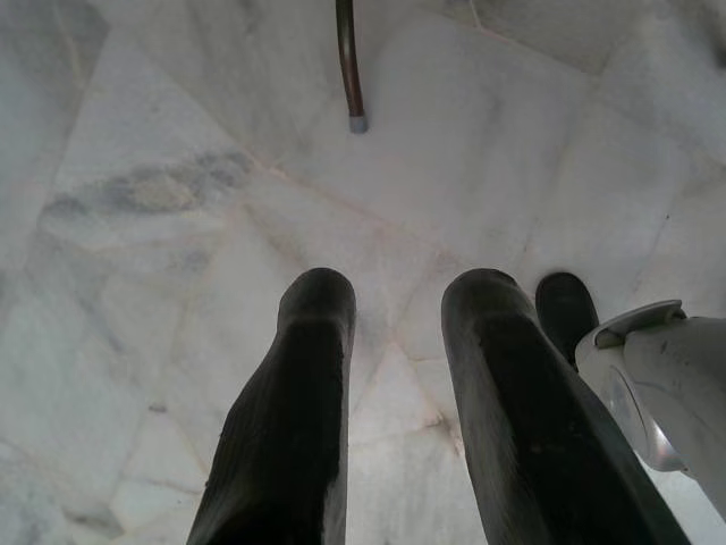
<question>Which has the lower depth value, the spot at (558, 63) or the spot at (120, 370)?</question>
<answer>The spot at (558, 63)</answer>
<question>Which object, the spot at (362, 416) or the spot at (683, 366), has more distance to the camera?</question>
<answer>The spot at (362, 416)</answer>
<question>Given 30 centimetres, is the spot at (414, 219) nearer the camera than that?</question>
<answer>No</answer>
<question>Depth of the spot at (213, 328) from the viewer? Report lengths in cm.</question>
<answer>69 centimetres</answer>
